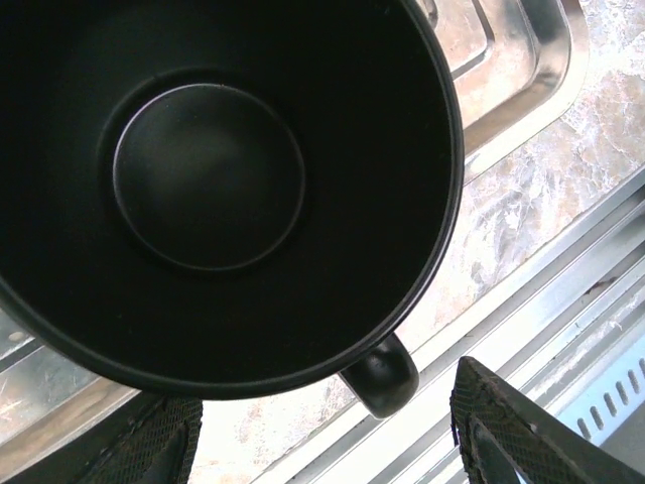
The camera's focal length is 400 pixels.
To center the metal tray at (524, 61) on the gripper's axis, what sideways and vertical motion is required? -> Right: 0.096m, then up: 0.064m.
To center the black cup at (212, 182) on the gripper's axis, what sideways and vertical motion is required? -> Left: 0.041m, then up: 0.027m.
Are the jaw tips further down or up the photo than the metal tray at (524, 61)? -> Down.
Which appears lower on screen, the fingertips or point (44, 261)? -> The fingertips.
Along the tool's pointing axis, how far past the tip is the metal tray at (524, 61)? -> 0.139m.
